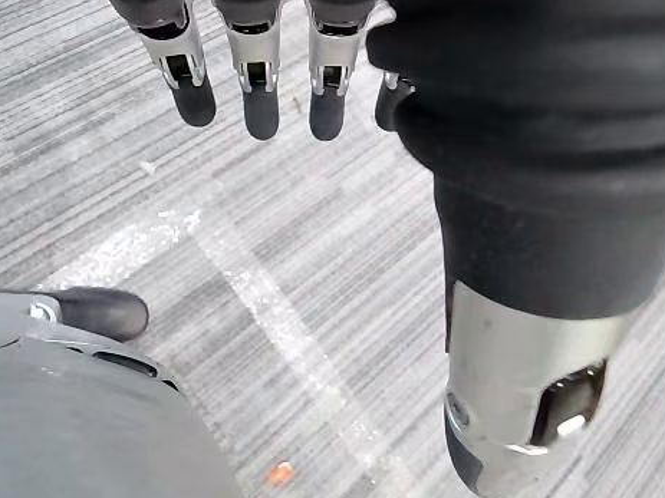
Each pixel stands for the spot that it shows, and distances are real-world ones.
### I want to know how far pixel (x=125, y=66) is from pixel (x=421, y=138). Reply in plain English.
I'd say 22.6 in.

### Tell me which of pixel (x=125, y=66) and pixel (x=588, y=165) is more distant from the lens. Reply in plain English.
Pixel (x=125, y=66) lies farther out.

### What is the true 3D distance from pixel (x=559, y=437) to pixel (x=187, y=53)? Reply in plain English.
Estimated: 5.8 in.

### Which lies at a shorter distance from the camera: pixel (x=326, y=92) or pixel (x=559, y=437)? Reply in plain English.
It looks like pixel (x=559, y=437) is nearer.

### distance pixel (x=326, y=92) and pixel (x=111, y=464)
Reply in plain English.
Around 6.0 in, point to point.

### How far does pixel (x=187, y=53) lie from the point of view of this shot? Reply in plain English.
Around 5.6 in.

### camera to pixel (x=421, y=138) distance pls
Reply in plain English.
2.6 in from the camera.

